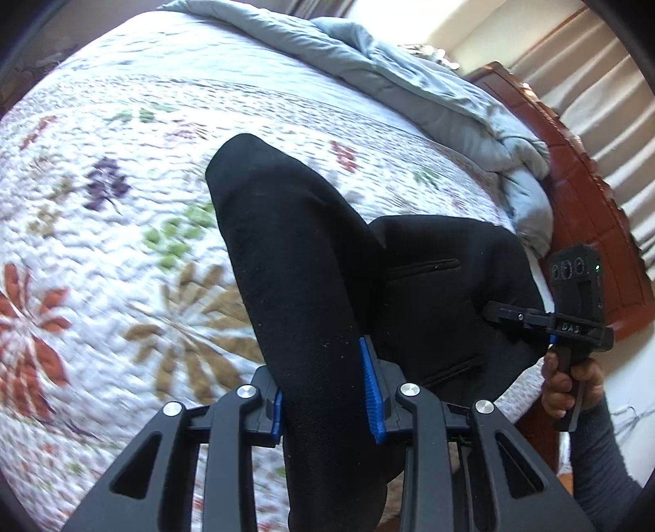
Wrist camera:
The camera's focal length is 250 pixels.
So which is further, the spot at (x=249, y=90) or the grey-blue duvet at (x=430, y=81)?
I'd go with the grey-blue duvet at (x=430, y=81).
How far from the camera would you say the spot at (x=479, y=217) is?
Approximately 594 mm.
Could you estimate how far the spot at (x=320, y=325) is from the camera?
Depth: 89 mm.
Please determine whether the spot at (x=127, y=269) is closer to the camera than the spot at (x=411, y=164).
yes
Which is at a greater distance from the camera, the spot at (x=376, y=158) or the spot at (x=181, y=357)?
The spot at (x=376, y=158), by depth.
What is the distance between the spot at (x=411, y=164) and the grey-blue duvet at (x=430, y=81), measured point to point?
471 mm
